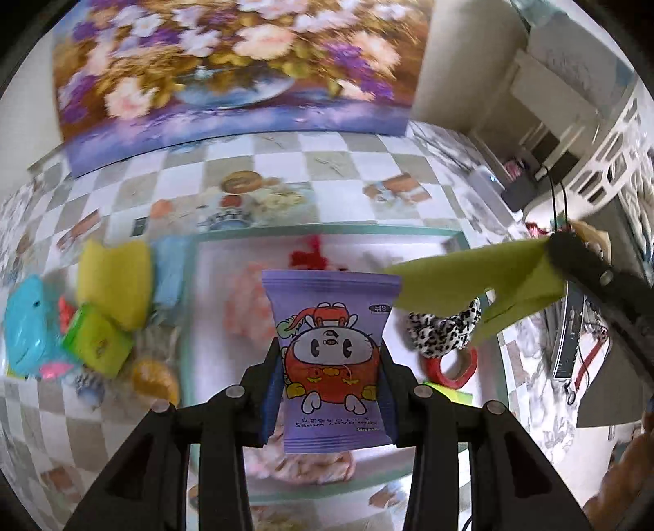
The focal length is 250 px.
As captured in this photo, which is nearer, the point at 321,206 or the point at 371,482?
the point at 371,482

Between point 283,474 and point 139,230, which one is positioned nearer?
point 283,474

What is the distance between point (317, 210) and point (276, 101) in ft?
0.603

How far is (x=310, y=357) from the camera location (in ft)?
0.330

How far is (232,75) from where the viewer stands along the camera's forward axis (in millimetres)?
232

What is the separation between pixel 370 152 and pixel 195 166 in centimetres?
24.4

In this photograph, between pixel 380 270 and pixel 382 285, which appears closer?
pixel 382 285

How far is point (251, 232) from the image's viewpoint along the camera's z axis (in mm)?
217

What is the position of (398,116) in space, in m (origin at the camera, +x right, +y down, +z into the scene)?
(0.119, -0.270, 0.335)

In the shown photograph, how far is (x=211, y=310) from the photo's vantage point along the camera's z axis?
20.6 centimetres

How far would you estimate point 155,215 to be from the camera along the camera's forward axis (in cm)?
23.4

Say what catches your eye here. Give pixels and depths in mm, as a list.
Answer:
- white teal-rimmed tray (327, 229): 235 mm
- purple cartoon snack packet (332, 360): 101 mm

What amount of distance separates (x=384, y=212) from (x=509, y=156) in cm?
60.5

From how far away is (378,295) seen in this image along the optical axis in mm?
105

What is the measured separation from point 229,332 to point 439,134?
507 mm

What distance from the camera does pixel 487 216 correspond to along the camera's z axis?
0.330 metres

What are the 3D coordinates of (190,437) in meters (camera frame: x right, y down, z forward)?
(-0.045, 0.052, 0.062)

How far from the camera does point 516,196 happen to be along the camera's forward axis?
0.293 m
